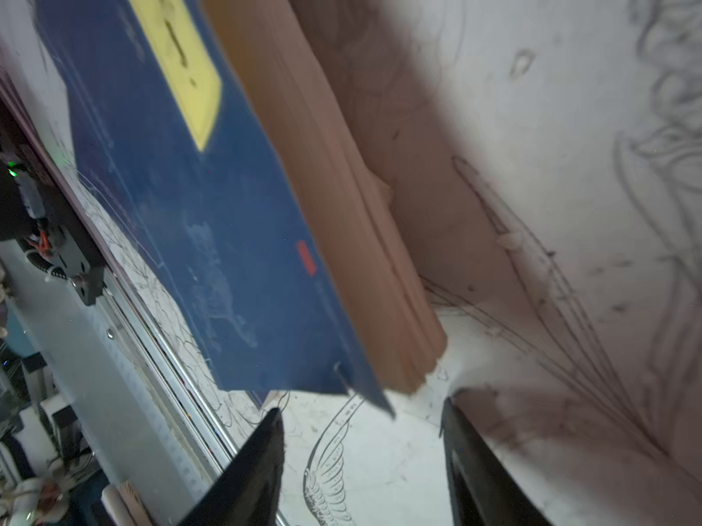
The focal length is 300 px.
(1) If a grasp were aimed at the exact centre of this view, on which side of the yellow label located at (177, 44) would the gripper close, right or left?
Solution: right
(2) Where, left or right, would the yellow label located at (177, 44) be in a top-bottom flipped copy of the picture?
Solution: left
